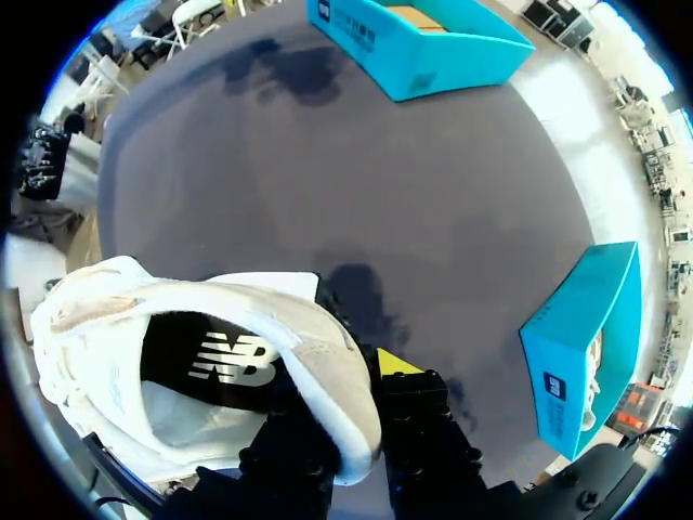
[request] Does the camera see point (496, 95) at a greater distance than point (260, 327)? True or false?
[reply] True
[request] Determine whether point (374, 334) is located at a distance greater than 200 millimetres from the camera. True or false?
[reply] True
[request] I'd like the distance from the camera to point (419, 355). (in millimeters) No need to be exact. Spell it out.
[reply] Two hundred eighty-two millimetres
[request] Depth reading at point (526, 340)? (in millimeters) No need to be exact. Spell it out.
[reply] Two hundred seventy-eight millimetres
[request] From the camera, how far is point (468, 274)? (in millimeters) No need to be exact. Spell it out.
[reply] Two hundred eighty-eight millimetres
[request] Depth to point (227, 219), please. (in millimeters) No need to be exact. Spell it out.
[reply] Two hundred sixty-three millimetres
